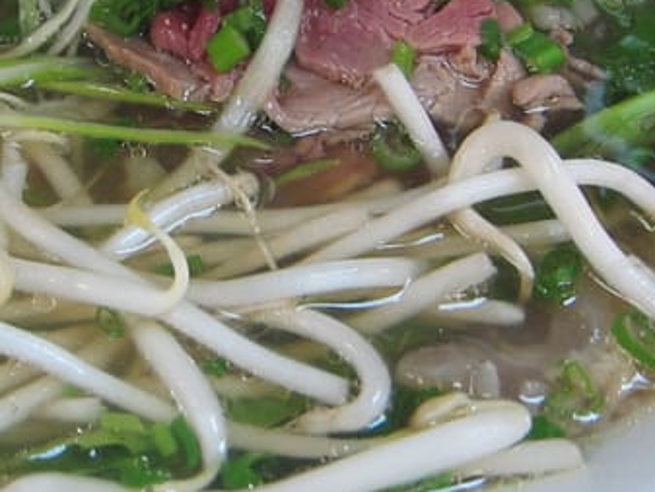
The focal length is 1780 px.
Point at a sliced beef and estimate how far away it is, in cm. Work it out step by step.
Pixel: (350, 41)
Edges: (90, 30), (564, 76)
Size in the image = √((564 - 90)² + (76 - 30)²) = 476 px
Physical size ≈ 6.4 cm
Distance from the camera = focal length × physical size / size in the image = 1780 × 6.4 / 476 = 23.9 cm
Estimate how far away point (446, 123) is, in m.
0.24
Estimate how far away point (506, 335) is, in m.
0.22
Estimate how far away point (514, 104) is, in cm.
23.9
